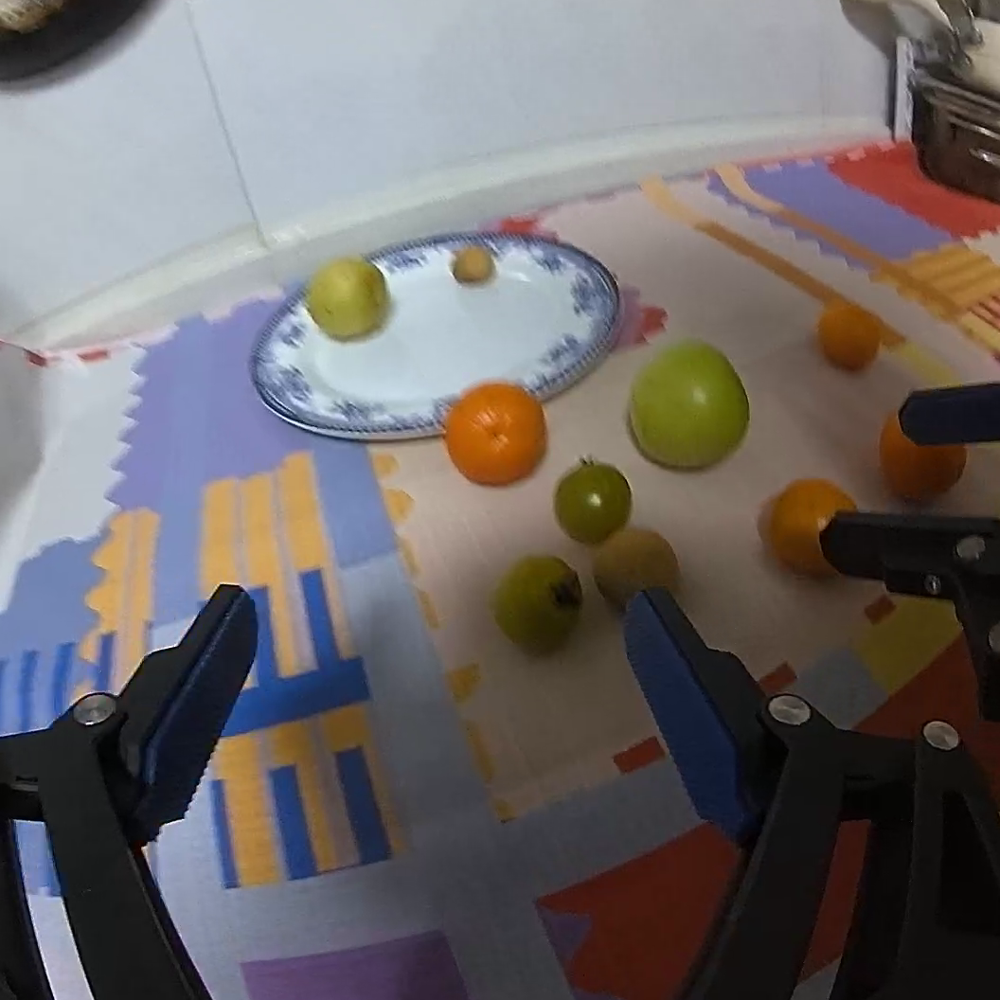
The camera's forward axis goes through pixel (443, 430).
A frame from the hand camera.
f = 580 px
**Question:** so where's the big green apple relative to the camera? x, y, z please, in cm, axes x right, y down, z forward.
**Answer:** (9.0, -1.2, 19.8)

